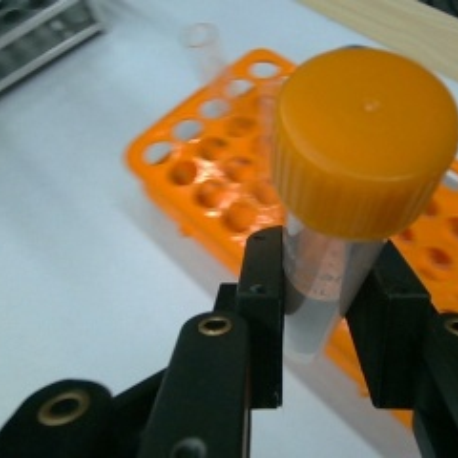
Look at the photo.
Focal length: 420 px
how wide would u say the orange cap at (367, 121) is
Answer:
Roughly 2.0 cm
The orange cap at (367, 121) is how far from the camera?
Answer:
Roughly 4.7 cm
